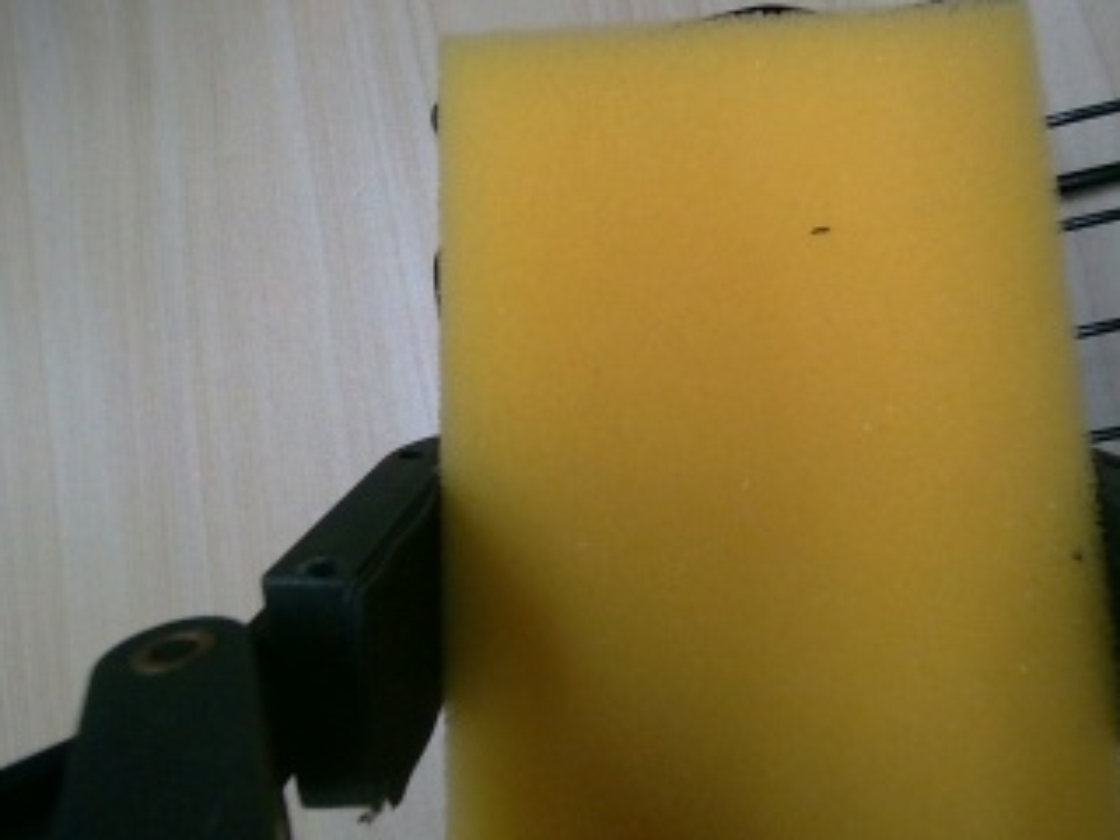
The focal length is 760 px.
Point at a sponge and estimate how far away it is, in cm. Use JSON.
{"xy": [757, 435], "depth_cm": 7.5}
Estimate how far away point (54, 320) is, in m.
0.198
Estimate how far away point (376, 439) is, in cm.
17.9
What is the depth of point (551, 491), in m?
0.076
